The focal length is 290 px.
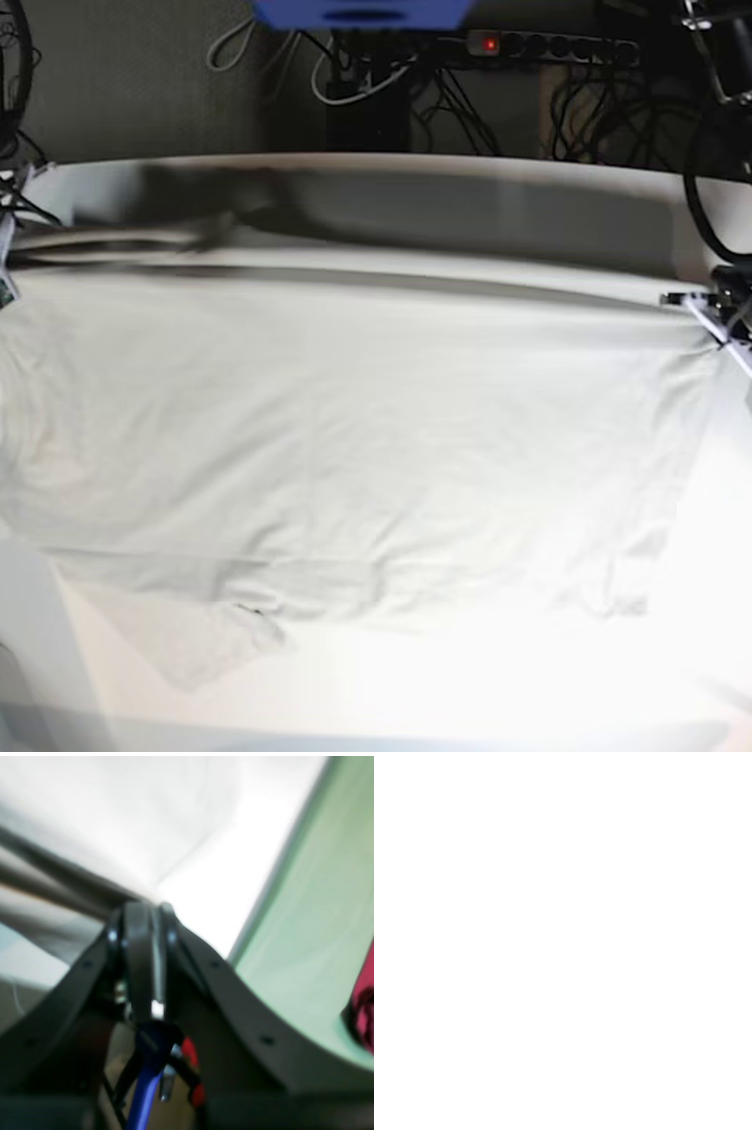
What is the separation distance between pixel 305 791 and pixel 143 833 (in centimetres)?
15.5

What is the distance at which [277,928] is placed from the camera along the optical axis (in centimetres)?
27.3

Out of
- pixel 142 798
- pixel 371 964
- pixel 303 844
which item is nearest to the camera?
pixel 142 798

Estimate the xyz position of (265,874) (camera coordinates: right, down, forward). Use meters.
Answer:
(0.066, -0.059, 0.254)

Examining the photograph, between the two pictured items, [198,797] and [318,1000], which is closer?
[198,797]

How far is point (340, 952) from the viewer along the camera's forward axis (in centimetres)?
34.5

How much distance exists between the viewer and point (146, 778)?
18.2 cm

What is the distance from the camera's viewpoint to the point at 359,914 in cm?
34.4

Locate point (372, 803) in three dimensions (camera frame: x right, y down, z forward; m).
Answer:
(0.182, -0.139, 0.304)

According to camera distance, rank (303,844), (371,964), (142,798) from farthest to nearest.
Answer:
(371,964) > (303,844) > (142,798)

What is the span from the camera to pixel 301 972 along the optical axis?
31.5cm

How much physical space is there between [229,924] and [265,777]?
0.117 m

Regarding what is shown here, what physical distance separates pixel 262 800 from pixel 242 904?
0.274 feet

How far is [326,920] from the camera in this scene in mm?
314

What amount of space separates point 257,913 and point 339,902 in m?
0.115

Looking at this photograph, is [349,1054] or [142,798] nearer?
[142,798]

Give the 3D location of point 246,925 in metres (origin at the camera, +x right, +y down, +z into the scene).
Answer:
(0.050, -0.016, 0.258)

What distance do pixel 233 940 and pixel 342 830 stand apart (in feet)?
0.502

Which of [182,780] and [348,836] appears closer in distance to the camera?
[182,780]

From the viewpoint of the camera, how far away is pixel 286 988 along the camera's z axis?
30.8 cm

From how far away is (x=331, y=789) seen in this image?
26.6 cm

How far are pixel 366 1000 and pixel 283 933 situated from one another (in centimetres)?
20.8

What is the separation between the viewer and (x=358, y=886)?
32.8 centimetres
